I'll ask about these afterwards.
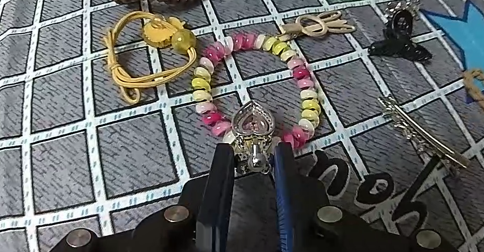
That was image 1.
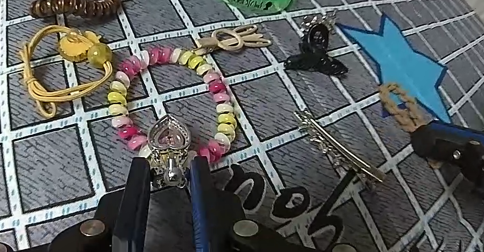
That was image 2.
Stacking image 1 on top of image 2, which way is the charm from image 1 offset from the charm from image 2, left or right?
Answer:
right
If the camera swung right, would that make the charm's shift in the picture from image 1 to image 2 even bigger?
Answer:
yes
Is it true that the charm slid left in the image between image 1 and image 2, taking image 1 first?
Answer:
yes
